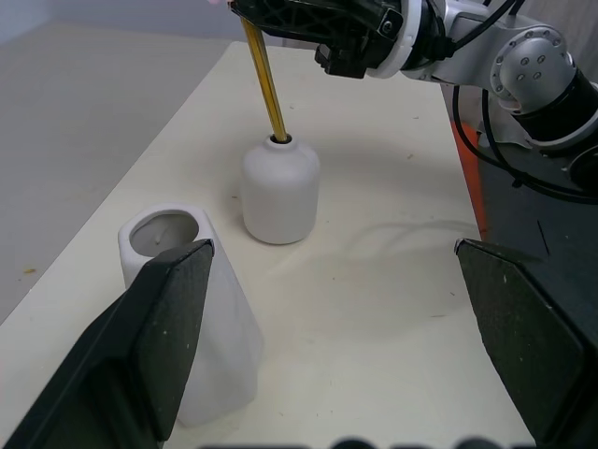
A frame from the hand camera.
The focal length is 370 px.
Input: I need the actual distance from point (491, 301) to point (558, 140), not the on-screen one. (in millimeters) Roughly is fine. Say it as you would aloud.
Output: two hundred sixty-nine millimetres
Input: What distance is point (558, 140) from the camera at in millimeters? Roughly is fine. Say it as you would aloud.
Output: two hundred eighty-six millimetres
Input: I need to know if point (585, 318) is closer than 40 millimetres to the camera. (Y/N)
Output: N
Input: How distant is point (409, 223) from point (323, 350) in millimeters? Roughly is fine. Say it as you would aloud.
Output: one hundred sixty-four millimetres
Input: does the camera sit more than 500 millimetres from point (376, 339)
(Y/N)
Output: N
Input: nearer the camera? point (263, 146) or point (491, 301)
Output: point (491, 301)
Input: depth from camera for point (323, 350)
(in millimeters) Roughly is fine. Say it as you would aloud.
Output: two hundred seventy-one millimetres
